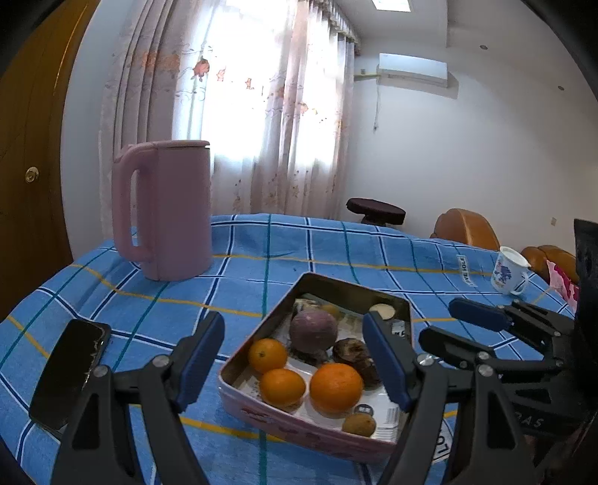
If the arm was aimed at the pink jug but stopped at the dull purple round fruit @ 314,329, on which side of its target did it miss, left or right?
Right.
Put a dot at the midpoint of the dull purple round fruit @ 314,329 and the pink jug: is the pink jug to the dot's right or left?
Left.
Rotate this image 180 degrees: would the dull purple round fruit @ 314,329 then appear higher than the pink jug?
Yes.
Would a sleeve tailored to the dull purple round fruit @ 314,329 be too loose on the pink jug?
No.
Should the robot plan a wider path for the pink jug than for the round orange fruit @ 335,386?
Yes.
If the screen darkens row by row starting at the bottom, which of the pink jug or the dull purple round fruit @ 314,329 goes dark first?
The dull purple round fruit.
